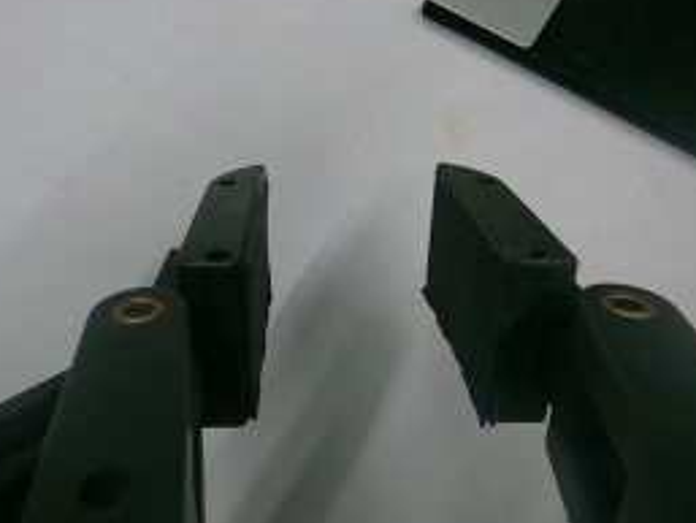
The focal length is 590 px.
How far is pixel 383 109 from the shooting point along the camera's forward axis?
0.142 metres

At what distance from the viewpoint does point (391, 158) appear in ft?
0.450

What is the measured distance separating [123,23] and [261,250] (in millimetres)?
87

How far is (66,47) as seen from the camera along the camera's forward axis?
0.139m

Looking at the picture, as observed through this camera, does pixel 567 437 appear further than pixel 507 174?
No

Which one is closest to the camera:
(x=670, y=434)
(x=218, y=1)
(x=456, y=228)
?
(x=670, y=434)

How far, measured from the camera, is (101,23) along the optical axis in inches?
5.64

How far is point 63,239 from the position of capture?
0.392 ft

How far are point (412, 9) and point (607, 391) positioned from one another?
4.88 inches

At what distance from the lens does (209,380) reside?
8.1 cm

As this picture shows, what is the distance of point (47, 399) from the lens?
68mm

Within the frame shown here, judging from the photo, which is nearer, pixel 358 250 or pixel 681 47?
pixel 358 250

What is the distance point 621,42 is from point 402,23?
58 millimetres

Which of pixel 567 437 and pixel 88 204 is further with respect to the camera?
pixel 88 204

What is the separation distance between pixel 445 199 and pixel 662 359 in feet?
0.138

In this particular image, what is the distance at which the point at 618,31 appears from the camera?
15.7 cm

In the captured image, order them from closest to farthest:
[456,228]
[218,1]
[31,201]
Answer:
[456,228] → [31,201] → [218,1]

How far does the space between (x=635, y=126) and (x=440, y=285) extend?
8.2 centimetres

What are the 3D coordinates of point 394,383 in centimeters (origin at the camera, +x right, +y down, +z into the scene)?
(0.9, 2.4, 11.7)

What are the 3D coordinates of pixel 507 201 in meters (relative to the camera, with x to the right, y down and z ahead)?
(0.024, -0.009, 0.091)

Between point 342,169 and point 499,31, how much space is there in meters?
0.061

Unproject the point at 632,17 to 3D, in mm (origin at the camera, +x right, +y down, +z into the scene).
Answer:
(76, -66, 159)

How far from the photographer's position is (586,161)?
143mm
